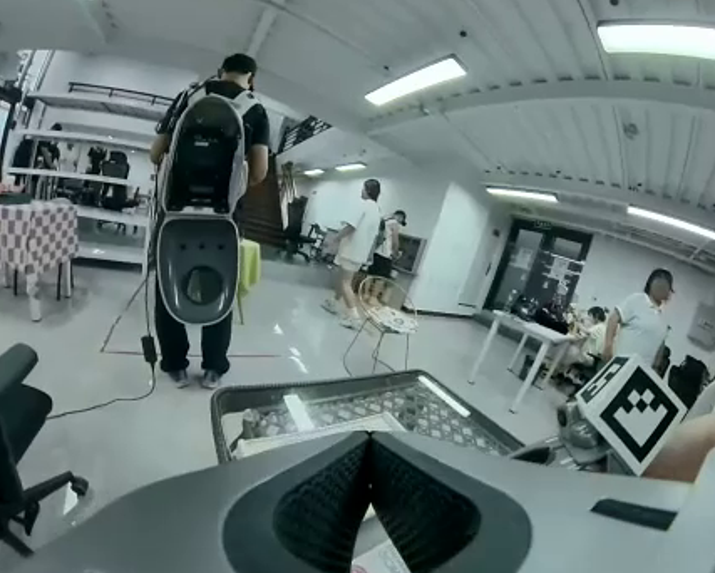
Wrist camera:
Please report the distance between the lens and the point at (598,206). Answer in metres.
Looks like 3.03 m.
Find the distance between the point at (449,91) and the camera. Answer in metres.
Around 2.35 m.
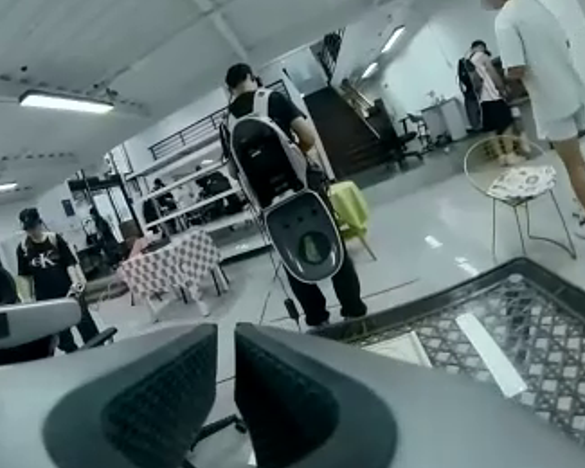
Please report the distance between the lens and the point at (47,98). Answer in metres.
Looks like 1.56 m.
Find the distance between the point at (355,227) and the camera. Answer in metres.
Around 2.30 m.
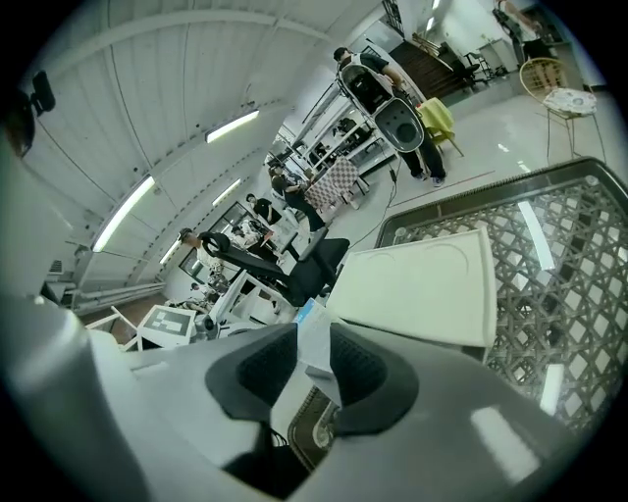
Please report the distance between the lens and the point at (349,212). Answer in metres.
Looks like 2.57 m.
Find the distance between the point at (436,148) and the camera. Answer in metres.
Around 0.98 m.
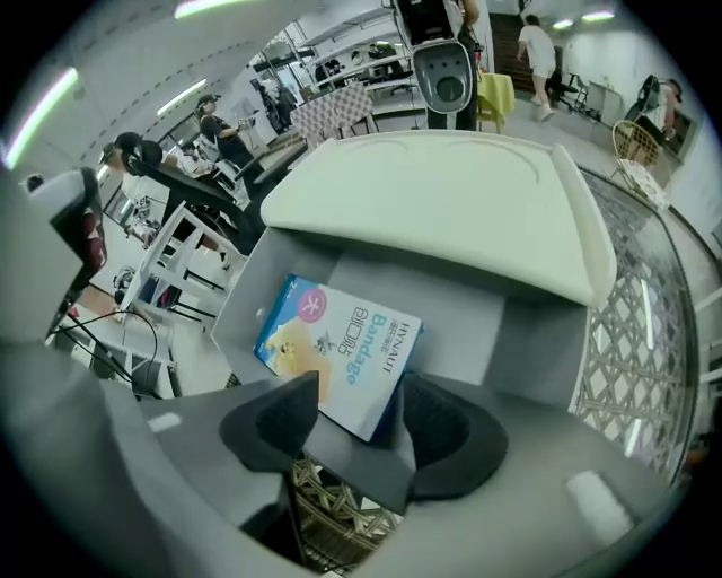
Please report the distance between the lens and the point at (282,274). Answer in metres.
Looks like 0.16 m.
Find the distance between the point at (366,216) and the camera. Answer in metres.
Around 0.10 m.
